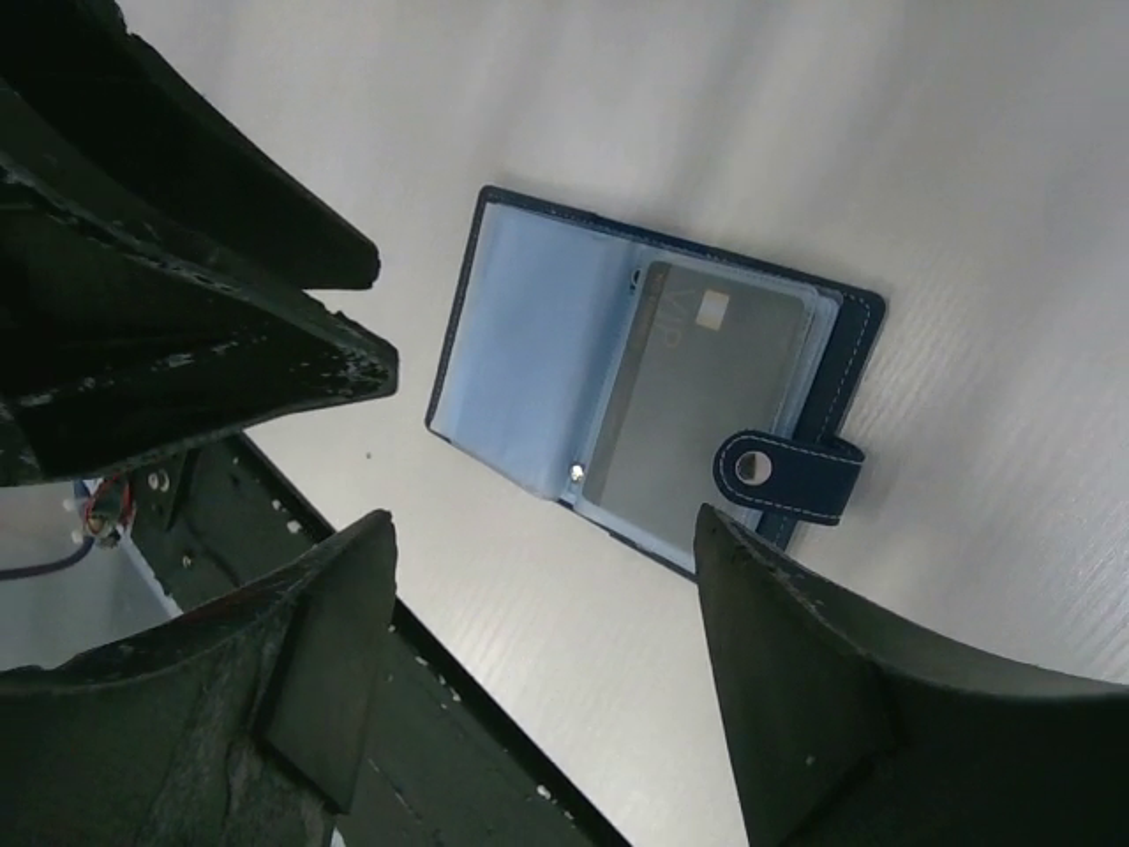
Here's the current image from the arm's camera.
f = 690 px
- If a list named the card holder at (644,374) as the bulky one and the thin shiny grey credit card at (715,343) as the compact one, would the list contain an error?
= no
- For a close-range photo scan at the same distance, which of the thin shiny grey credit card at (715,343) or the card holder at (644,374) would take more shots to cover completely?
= the card holder
